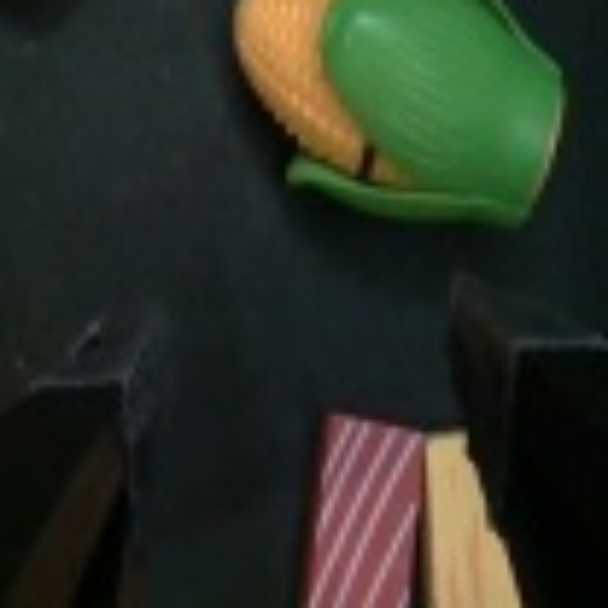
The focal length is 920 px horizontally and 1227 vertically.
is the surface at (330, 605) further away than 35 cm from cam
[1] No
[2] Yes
[1] No
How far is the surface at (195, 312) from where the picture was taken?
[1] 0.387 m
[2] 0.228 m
[2] 0.228 m
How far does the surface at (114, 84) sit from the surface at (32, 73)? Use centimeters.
2.0 cm.
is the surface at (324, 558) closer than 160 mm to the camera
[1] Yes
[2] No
[2] No
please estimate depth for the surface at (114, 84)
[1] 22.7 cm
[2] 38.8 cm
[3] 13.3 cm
[1] 22.7 cm
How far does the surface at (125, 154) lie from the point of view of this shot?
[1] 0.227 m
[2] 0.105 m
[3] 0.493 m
[1] 0.227 m
